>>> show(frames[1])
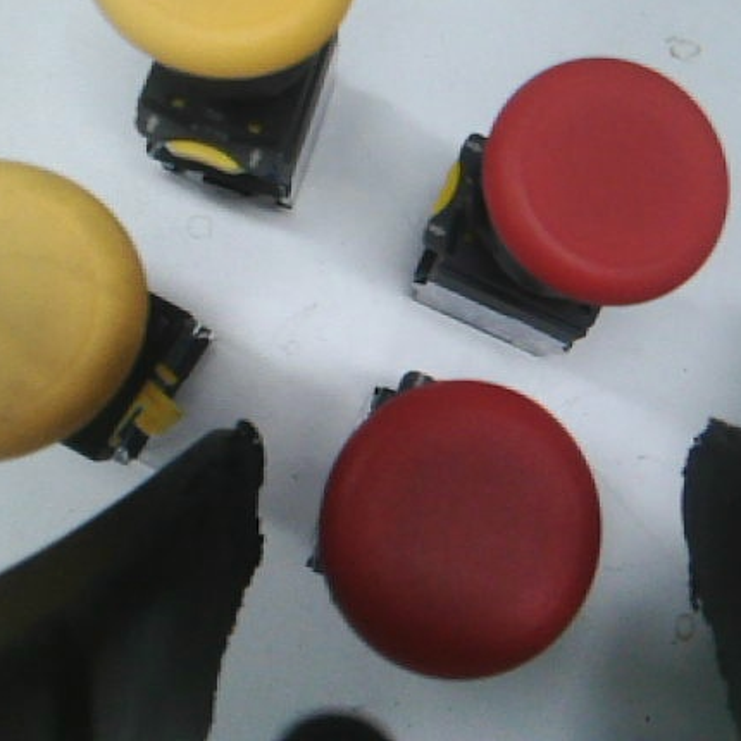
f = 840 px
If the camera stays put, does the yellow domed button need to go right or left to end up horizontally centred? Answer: right
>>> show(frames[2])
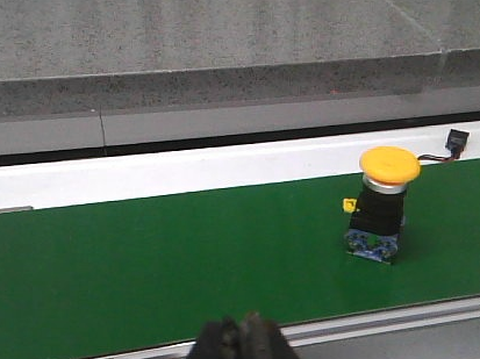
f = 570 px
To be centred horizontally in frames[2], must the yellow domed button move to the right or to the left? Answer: left
